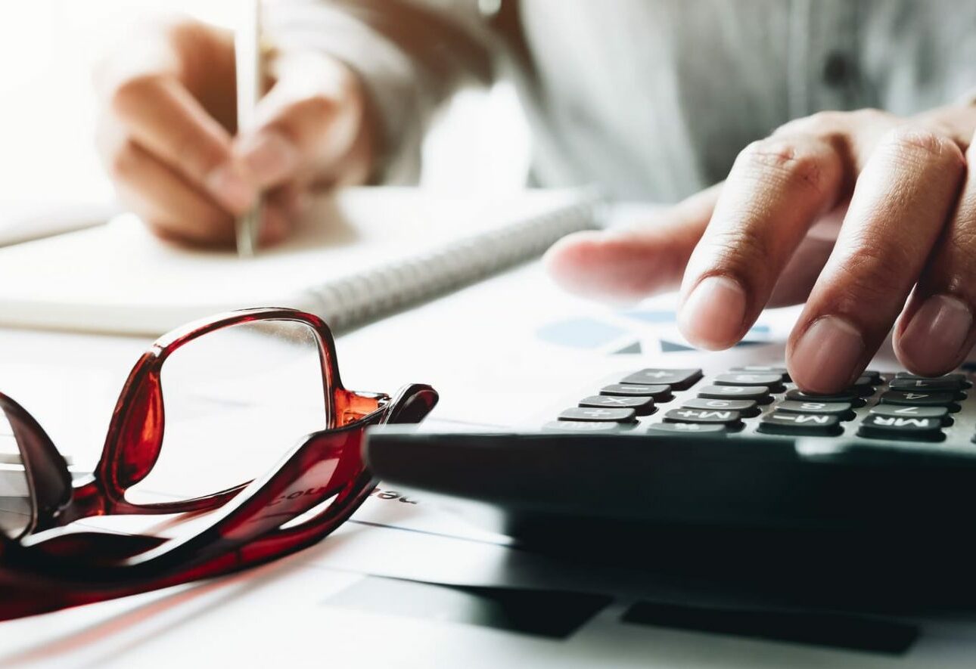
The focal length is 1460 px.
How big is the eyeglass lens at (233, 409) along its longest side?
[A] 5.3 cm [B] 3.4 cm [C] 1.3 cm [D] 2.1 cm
[A]
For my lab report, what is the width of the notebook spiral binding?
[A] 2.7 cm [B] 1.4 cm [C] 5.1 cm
[B]
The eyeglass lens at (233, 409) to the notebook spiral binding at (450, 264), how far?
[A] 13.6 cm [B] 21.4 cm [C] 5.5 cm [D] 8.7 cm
[A]
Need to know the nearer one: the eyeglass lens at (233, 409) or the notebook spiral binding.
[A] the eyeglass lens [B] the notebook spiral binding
[A]
